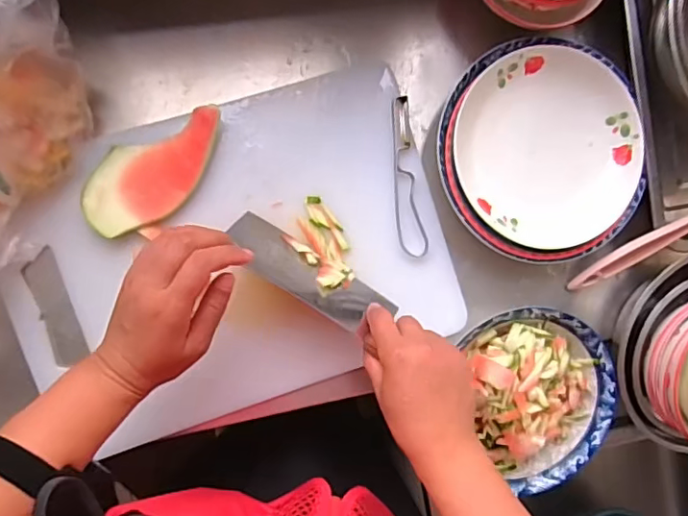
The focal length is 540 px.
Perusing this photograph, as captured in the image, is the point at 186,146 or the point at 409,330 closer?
the point at 409,330

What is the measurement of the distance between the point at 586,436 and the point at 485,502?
232 mm

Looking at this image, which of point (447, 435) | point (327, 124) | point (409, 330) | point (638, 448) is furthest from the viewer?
point (638, 448)

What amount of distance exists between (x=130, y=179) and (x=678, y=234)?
0.541 m

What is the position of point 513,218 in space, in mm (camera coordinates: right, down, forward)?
(173, -39, 551)

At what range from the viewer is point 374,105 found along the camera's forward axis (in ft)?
1.875

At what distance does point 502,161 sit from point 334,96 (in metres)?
0.185

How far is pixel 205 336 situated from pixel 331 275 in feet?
0.478

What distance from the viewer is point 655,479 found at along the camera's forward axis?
829 mm

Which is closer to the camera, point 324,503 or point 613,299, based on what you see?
point 324,503

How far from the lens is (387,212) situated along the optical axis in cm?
56.7

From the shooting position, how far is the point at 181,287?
38.4 centimetres

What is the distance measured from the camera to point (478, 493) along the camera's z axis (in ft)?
1.289

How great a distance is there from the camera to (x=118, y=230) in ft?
1.692

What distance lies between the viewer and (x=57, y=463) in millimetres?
358

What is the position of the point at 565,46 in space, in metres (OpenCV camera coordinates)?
(0.222, -0.210, 0.553)

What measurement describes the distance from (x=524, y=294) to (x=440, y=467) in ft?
0.874

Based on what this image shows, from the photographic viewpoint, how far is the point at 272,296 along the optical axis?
596 millimetres

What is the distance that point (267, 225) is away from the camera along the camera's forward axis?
54.0 centimetres

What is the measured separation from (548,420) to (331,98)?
391 mm

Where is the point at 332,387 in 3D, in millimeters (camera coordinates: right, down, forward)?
(-12, 139, 568)

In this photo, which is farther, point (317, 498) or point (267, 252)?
point (267, 252)

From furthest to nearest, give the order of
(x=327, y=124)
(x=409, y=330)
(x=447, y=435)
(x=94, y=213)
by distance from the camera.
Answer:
(x=327, y=124)
(x=94, y=213)
(x=409, y=330)
(x=447, y=435)
